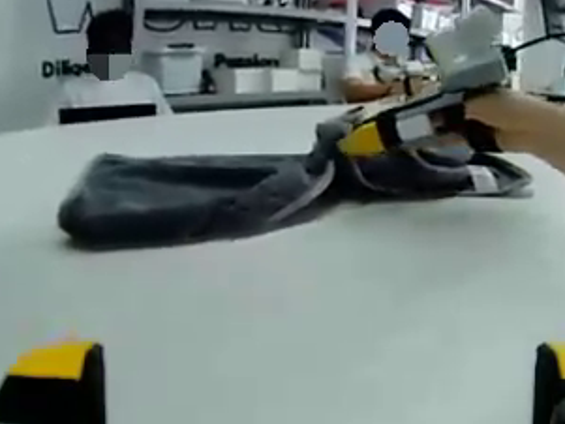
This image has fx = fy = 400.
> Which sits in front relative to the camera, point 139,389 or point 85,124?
point 139,389
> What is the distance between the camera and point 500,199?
around 17.3 in
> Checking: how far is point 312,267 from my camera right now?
around 11.9 in
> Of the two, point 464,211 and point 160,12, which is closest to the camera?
point 464,211
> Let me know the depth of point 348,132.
around 16.2 in
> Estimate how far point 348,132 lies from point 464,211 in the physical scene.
around 6.2 in
